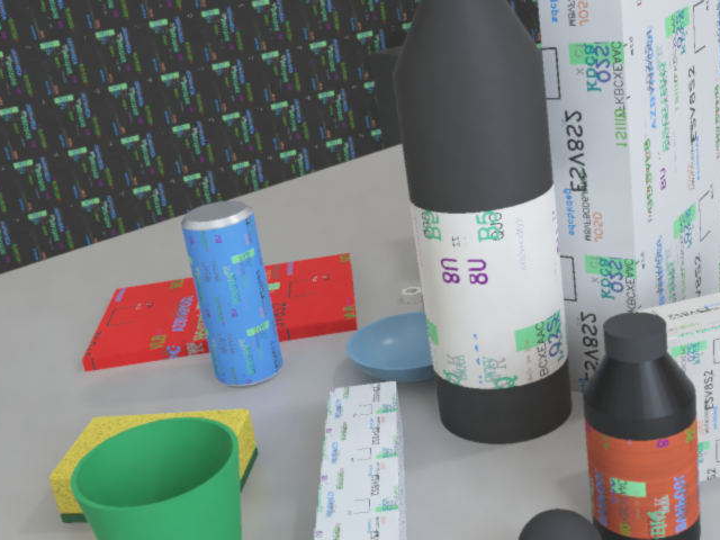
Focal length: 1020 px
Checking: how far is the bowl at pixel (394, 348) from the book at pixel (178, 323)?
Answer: approx. 20.6cm
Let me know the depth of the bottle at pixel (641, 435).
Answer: approx. 49.4cm
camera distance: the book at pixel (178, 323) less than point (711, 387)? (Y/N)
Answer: N
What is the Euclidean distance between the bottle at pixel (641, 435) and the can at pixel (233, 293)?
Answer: approx. 34.0cm
